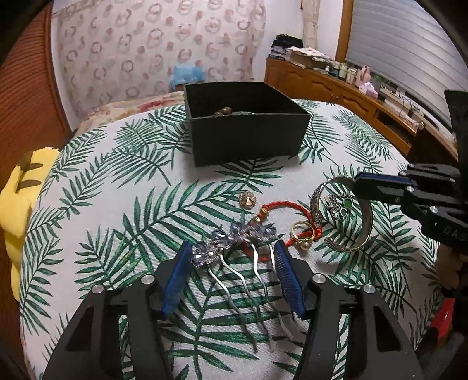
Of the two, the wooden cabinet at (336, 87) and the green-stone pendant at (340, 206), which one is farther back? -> the wooden cabinet
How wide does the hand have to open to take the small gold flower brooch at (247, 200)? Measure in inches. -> 0.6 inches
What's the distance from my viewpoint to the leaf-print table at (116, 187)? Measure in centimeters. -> 16.3 centimeters
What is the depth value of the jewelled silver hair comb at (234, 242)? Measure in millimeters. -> 124 millimeters
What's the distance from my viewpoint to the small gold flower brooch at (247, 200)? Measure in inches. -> 6.1 inches
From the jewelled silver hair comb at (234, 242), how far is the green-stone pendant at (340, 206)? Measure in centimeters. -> 11.8 centimeters
